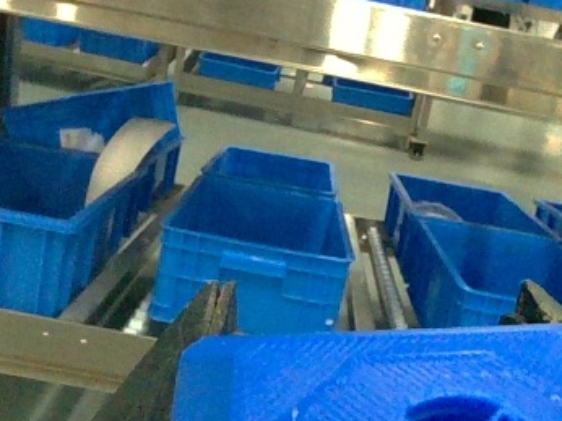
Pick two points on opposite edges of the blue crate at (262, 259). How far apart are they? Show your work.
True size ≈ 30.7 cm
Opposite edges: (161, 243), (347, 273)
Apparent size = √((347 − 161)² + (273 − 243)²) = 188 px
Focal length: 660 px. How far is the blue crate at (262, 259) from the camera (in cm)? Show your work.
Depth = focal length × true size ÷ apparent size = 660 × 30.7 ÷ 188 = 107.8 cm
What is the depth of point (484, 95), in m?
0.863
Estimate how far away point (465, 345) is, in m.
0.068
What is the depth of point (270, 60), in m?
0.853
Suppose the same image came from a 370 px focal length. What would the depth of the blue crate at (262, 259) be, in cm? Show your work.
Depth = focal length × true size ÷ apparent size = 370 × 30.7 ÷ 188 = 60.4 cm
